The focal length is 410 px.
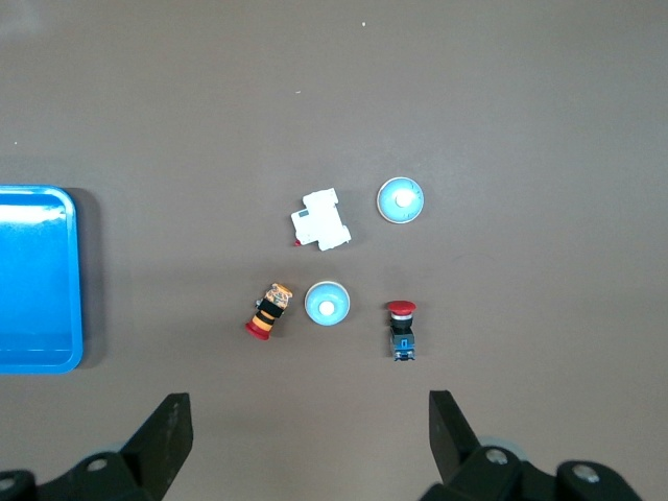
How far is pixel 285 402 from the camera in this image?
0.60 meters

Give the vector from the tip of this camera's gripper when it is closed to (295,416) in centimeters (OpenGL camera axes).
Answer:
(-5.0, -18.7, -43.9)

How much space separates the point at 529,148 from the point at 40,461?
0.86 metres

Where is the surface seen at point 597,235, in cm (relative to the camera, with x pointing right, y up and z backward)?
(37.5, 2.4, -57.5)

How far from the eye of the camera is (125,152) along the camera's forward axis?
1.855 ft

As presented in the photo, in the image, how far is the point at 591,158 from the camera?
1.853ft

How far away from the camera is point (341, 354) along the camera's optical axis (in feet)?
1.95

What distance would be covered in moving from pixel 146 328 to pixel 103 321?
0.06m

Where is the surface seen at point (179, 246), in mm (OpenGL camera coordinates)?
(-226, 8, -578)

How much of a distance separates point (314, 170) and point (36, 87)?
1.327 feet

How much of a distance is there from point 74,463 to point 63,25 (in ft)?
2.09

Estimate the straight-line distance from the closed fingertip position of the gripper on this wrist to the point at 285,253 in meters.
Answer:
0.42

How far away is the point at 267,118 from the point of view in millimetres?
561

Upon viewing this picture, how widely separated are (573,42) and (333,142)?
0.36 m

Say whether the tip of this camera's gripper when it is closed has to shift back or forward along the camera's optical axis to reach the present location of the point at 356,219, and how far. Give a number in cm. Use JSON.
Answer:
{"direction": "forward", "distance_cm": 41.1}

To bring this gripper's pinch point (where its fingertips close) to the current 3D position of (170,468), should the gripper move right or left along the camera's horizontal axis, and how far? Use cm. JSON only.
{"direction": "left", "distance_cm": 4.3}

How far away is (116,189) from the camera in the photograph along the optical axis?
57.0 cm

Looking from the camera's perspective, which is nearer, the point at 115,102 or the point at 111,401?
the point at 115,102

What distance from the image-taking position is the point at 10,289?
58.2 centimetres

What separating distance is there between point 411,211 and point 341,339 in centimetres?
21.1

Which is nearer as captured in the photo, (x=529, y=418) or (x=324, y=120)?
(x=324, y=120)

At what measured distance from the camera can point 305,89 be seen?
557 millimetres

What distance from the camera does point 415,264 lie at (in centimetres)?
58.1

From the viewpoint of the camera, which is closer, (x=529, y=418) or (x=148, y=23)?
(x=148, y=23)

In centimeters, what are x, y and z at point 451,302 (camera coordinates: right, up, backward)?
(16.7, -7.3, -58.5)
